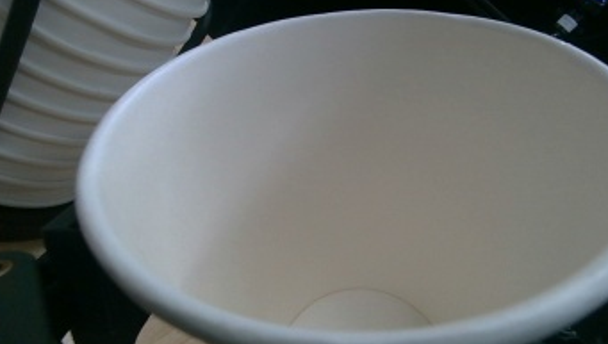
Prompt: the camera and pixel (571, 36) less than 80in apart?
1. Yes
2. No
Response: 1

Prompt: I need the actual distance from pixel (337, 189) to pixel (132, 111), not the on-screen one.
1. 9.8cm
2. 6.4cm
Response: 2

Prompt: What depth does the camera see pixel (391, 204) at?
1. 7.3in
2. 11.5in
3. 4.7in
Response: 3

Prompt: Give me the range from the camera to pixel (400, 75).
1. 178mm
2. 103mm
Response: 2

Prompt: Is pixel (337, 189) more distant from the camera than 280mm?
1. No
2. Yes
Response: 1

